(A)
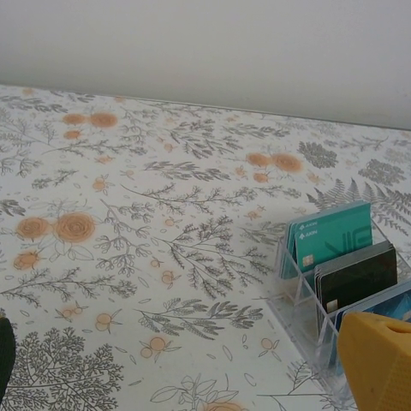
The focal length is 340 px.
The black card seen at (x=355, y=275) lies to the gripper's right.
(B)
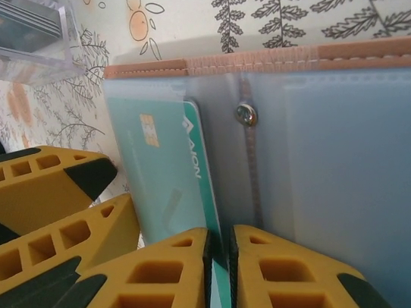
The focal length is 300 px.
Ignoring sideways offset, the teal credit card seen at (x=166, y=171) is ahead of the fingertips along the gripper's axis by 16 mm.
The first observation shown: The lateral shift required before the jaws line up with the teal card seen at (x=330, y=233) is 132 mm right.
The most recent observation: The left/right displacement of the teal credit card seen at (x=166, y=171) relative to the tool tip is 18 mm left.
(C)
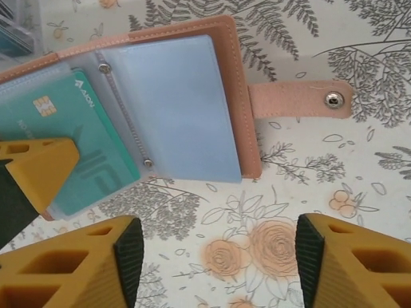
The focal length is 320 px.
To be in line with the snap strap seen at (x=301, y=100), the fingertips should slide 45 mm right.
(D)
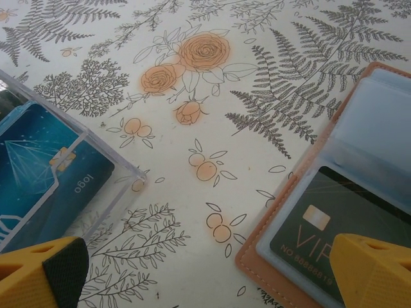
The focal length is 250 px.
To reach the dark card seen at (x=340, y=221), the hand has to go right.
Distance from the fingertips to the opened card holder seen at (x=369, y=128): 117 mm.
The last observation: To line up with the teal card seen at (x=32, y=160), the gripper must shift left.
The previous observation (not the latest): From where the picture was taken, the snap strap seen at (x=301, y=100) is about 174 mm away.
